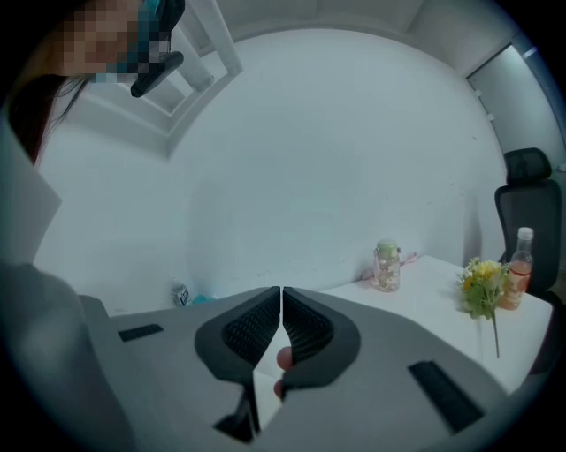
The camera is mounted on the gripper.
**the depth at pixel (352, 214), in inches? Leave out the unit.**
19.8

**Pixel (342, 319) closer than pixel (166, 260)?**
Yes

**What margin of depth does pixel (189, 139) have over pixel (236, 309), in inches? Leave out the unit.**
18.9

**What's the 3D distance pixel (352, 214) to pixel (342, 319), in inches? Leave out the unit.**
20.1

